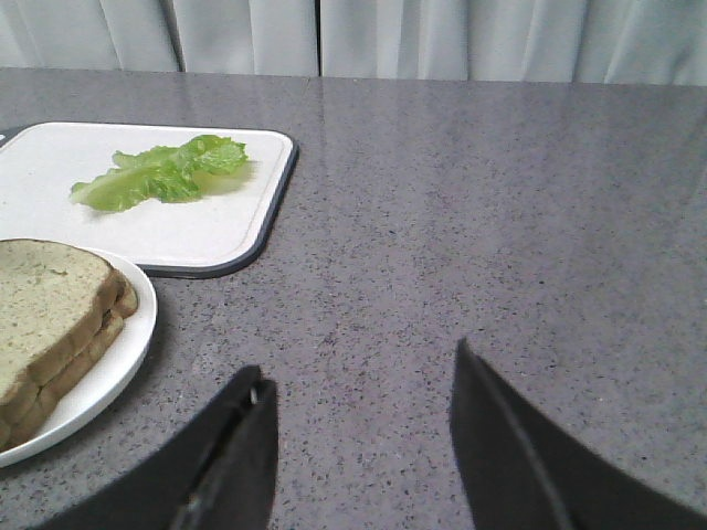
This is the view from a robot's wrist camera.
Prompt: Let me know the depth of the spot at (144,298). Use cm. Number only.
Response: 37.8

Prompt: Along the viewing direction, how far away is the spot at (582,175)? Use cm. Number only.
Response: 53.6

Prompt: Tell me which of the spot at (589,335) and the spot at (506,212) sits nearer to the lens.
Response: spot at (589,335)

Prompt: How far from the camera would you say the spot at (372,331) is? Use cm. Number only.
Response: 37.0

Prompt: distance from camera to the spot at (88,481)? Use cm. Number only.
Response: 28.5

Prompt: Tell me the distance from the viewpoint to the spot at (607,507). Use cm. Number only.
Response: 6.3

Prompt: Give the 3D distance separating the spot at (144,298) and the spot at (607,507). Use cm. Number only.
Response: 35.8

